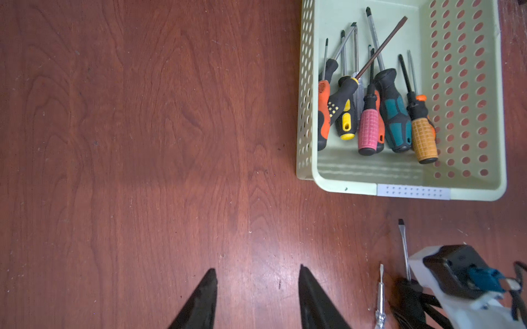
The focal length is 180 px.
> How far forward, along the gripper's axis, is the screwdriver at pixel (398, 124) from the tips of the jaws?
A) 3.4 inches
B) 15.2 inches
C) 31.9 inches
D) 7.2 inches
D) 7.2 inches
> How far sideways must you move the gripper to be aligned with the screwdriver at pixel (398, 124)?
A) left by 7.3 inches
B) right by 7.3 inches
B) right by 7.3 inches
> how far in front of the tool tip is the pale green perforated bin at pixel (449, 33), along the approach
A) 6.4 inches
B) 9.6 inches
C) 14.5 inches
B) 9.6 inches
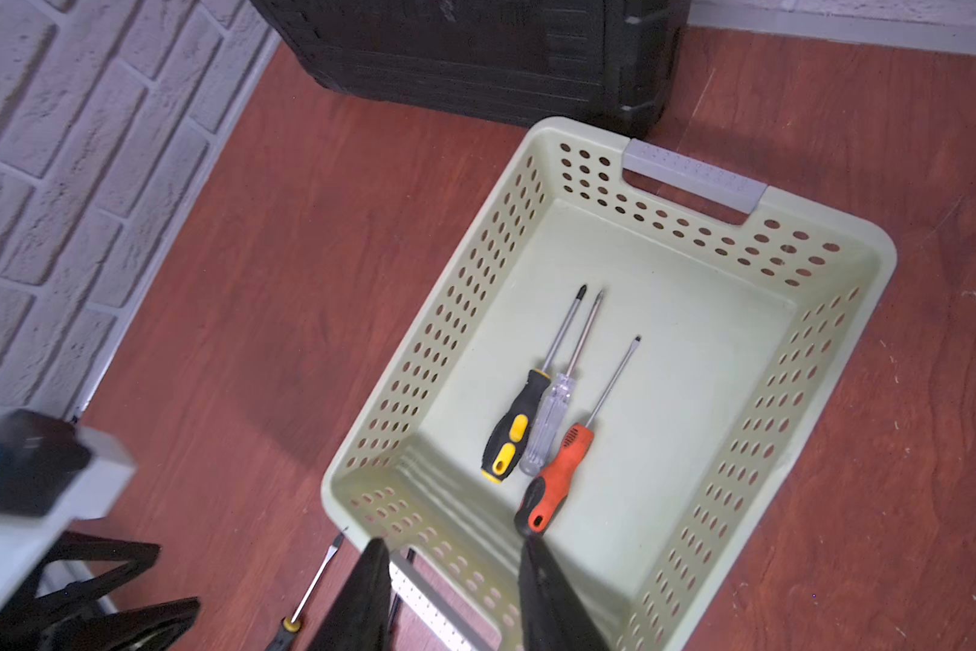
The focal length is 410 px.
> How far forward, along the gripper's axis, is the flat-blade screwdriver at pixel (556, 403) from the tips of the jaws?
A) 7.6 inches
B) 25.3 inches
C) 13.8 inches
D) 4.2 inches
A) 7.6 inches
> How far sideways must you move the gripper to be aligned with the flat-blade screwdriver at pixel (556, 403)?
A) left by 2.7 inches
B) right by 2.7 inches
B) right by 2.7 inches
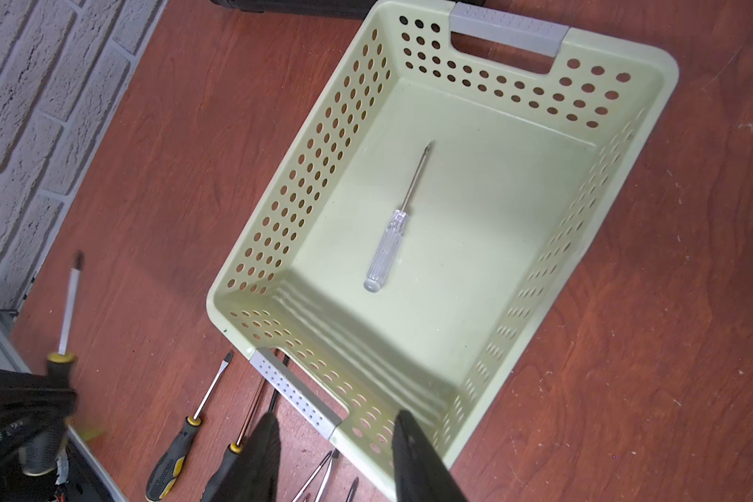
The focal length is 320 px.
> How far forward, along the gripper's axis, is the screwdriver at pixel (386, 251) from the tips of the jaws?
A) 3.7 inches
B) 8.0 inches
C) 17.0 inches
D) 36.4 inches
B) 8.0 inches
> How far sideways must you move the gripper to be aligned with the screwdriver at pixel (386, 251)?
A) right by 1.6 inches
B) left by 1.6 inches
A) right by 1.6 inches
